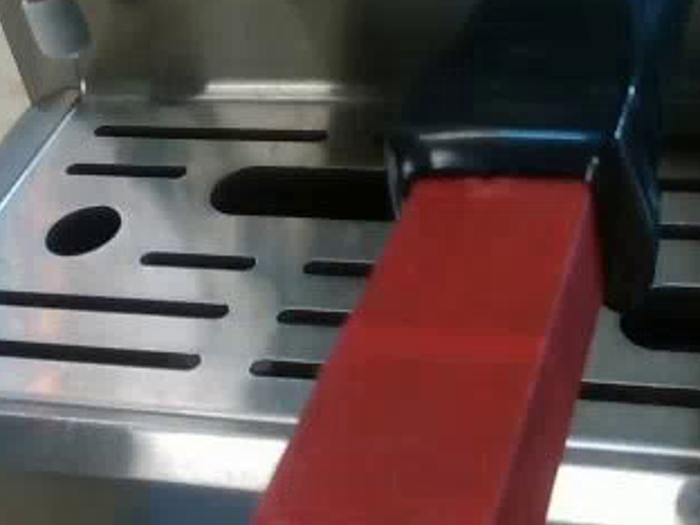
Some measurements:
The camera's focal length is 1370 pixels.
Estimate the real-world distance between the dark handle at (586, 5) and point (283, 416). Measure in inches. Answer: ~5.3 inches.
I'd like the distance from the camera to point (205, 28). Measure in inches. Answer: ~14.4 inches.
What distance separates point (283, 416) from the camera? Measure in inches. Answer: ~11.0 inches.
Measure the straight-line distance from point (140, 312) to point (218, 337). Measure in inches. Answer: ~1.0 inches.
